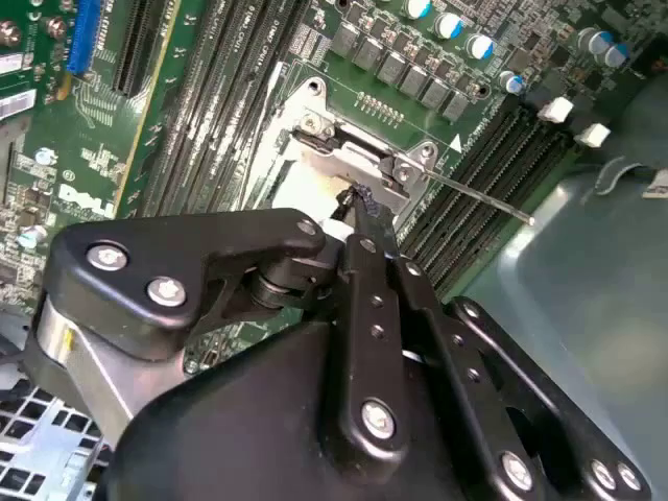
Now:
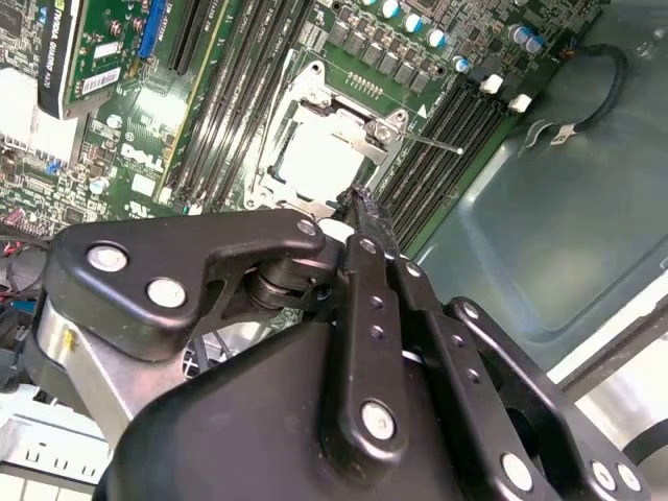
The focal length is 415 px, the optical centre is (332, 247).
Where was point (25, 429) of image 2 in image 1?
hidden
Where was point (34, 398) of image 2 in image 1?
hidden
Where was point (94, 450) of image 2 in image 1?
hidden
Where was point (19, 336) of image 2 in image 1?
hidden
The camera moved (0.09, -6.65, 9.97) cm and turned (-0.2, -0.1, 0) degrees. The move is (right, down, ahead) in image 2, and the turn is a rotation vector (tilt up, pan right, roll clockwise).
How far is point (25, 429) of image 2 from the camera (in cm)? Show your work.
Match in image 1: hidden, so can't triangulate
Depth ≈ 26.7 cm
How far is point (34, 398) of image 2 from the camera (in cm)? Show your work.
Match in image 1: hidden, so can't triangulate
Depth ≈ 26.8 cm
